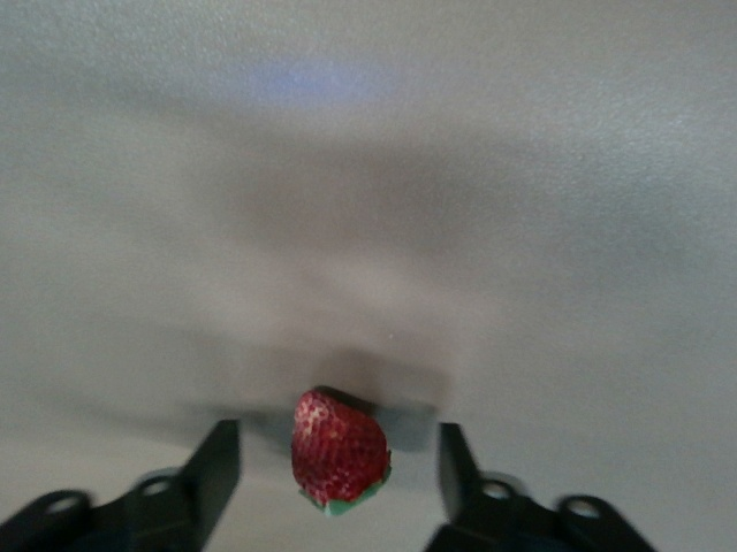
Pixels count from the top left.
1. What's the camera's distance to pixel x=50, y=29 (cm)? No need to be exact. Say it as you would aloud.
eleven centimetres
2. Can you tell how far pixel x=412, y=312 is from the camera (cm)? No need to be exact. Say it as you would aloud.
fourteen centimetres
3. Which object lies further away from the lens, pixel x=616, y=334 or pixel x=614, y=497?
pixel x=614, y=497
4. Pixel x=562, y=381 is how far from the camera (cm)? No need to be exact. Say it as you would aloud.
fifteen centimetres
